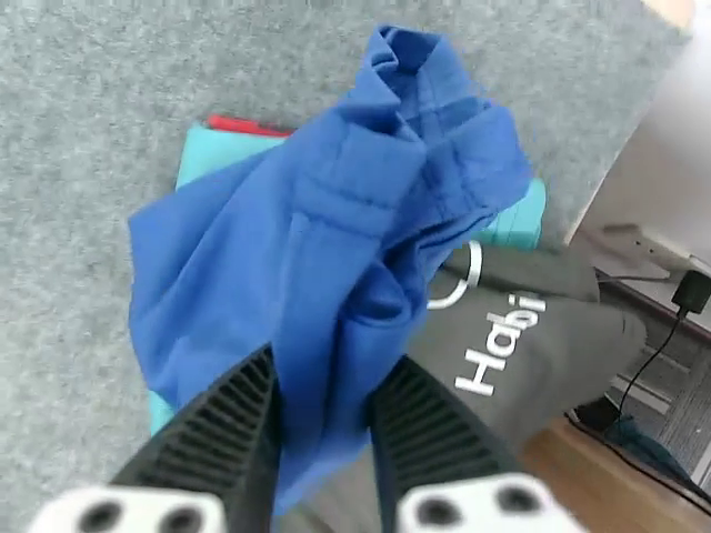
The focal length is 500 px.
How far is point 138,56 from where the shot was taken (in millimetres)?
266

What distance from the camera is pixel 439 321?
10.96 inches

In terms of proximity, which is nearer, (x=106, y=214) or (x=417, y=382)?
(x=417, y=382)

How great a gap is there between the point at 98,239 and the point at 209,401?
0.690ft

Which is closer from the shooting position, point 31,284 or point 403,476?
point 403,476

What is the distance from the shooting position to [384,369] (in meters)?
0.11

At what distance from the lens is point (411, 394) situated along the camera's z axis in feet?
0.34

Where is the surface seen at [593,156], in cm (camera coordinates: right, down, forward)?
(13.5, -5.8, 28.0)

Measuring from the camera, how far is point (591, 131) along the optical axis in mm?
279

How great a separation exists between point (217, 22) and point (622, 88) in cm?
22.0

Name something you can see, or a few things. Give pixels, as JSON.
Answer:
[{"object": "white wall panel", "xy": [678, 133]}, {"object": "black plug", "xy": [691, 290]}]

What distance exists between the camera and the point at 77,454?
29.0 centimetres

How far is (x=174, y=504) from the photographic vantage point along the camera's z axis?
7.3 cm

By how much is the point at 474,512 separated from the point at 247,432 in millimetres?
43

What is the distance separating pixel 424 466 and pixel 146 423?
0.820 ft

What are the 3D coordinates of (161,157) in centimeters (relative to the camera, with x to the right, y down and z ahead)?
(-10.0, -5.5, 27.0)

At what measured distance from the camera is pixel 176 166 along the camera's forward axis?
271 millimetres

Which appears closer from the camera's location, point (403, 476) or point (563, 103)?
point (403, 476)
